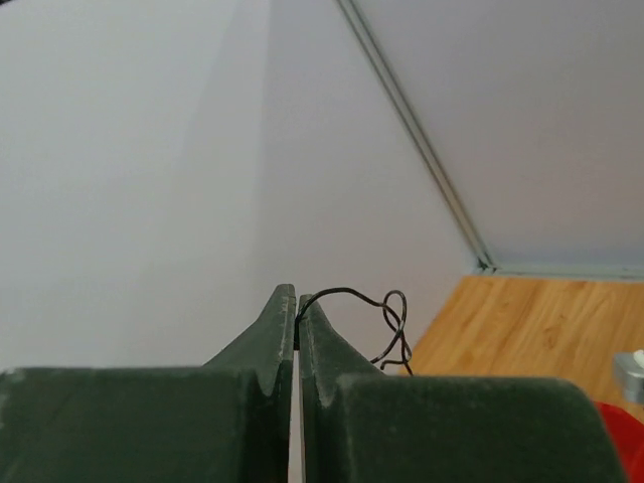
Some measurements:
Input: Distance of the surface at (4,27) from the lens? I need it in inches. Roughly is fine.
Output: 22 inches
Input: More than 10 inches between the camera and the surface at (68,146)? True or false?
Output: true
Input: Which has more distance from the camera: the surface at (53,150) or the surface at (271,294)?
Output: the surface at (271,294)
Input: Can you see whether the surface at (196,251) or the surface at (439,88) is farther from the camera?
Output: the surface at (439,88)
